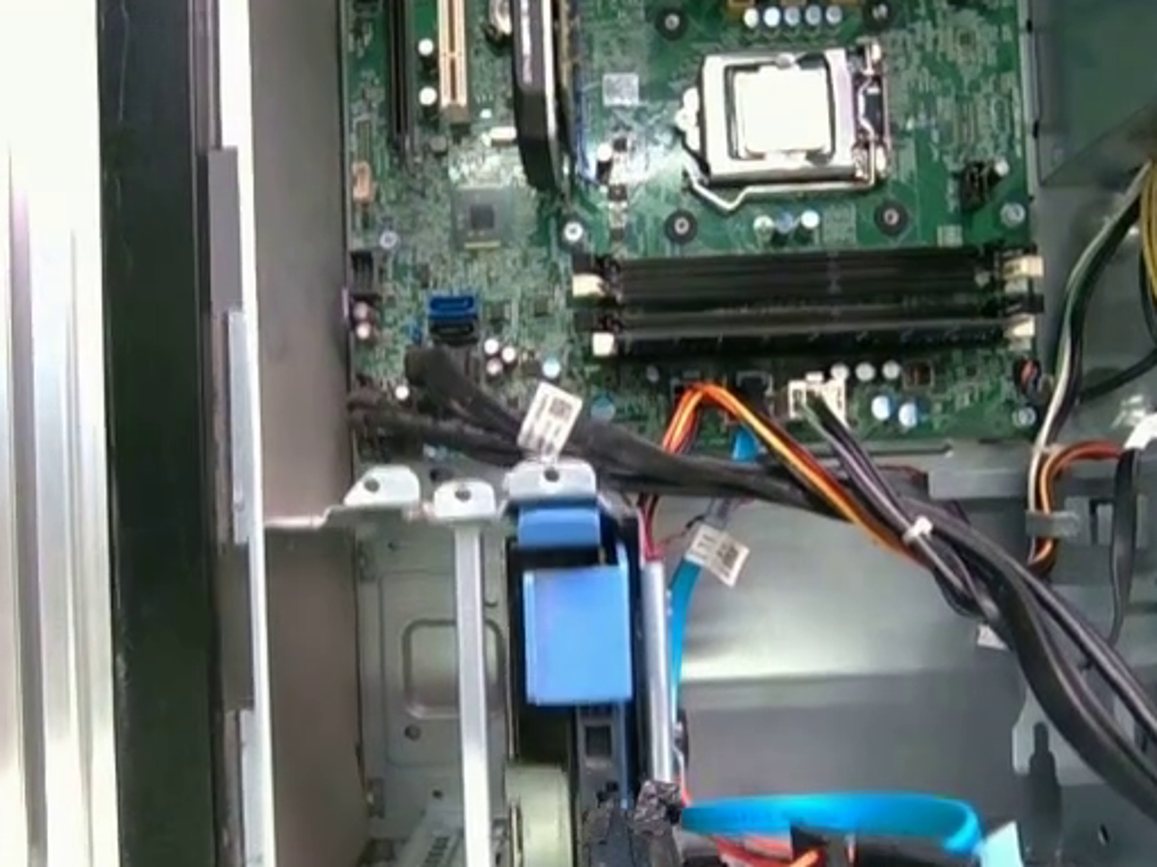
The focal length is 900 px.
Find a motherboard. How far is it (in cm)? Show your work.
Position in the image: (650, 166)
Endpoints: (349, 191), (1029, 191)
Size in the image = 1029 - 349 = 680 px
Physical size: about 24.4 cm
Depth = focal length * physical size / size in the image = 900 * 24.4 / 680 = 32.3 cm
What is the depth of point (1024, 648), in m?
0.23
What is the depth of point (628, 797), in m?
0.18
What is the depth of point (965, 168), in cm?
31.3
